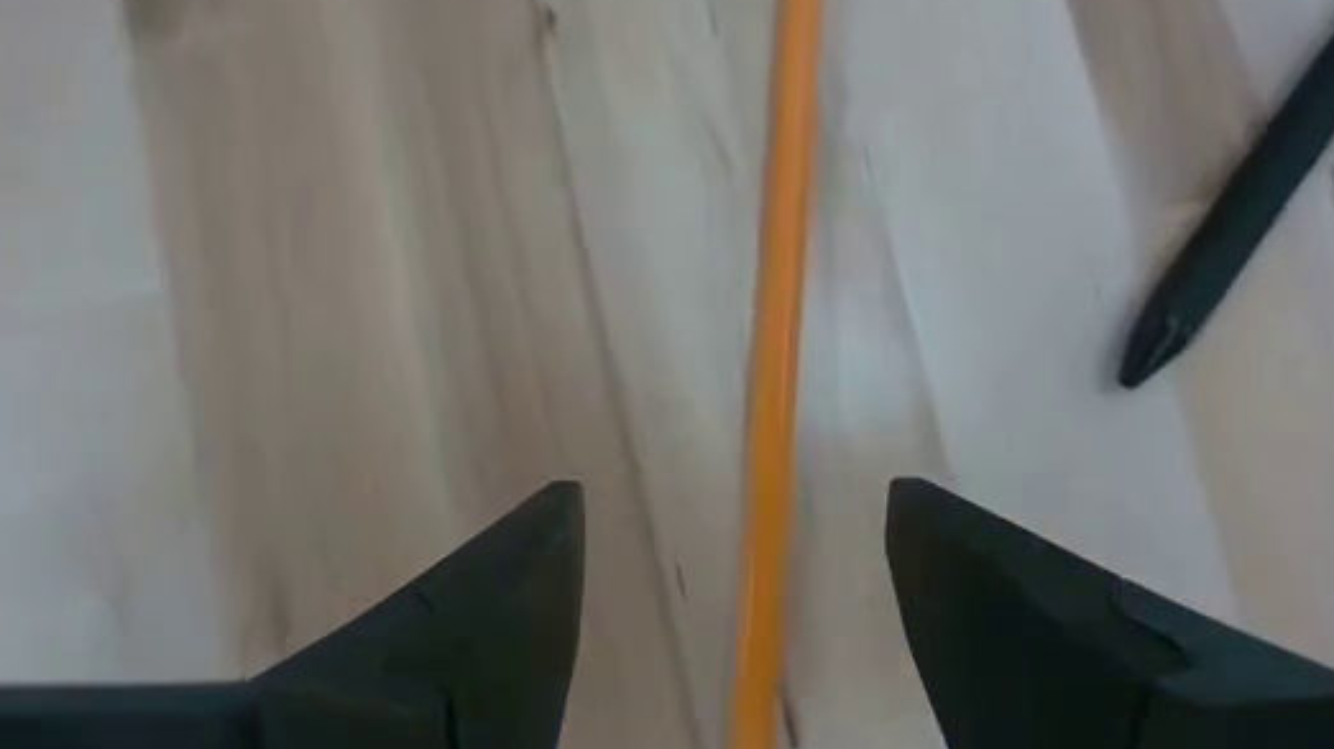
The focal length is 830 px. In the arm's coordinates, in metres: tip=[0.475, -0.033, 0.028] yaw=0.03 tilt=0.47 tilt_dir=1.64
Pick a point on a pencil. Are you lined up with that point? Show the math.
Pencil: pixel (775, 361)
Spot straight below the gripper: (722, 493)
Gap right in the image ≈ 0.010 m
Gap up in the image ≈ 0.023 m
Image right, in the arm's axes = (cos(yaw), sin(yaw)) = (cos(0.03), sin(0.03)) = (1.000, 0.030)
Image up, in the arm's axes = (-sin(yaw), cos(yaw)) = (-0.030, 1.000)
Move = gap right × image right + gap up × image up = 0.010 × (1.000, 0.030) + 0.023 × (-0.030, 1.000) = (0.009, 0.023) m
New position = tip + move = (0.475, -0.033) + (0.009, 0.023) = (0.484, -0.010) m
Length of the move = √(0.009² + 0.023²) = 0.025 m
Lined up (within 0.02 m)? 0.025 ≥ 0.02, so no
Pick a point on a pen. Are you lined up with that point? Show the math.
Pen: pixel (1302, 118)
Spot straight below the gripper: (722, 493)
Gap right in the image ≈ 0.104 m
Gap up in the image ≈ 0.066 m
Image right, in the arm's axes = (cos(yaw), sin(yaw)) = (cos(0.03), sin(0.03)) = (1.000, 0.030)
Image up, in the arm's axes = (-sin(yaw), cos(yaw)) = (-0.030, 1.000)
Move = gap right × image right + gap up × image up = 0.104 × (1.000, 0.030) + 0.066 × (-0.030, 1.000) = (0.102, 0.069) m
New position = tip + move = (0.475, -0.033) + (0.102, 0.069) = (0.577, 0.036) m
Length of the move = √(0.102² + 0.069²) = 0.123 m
Lined up (within 0.02 m)? 0.123 ≥ 0.02, so no
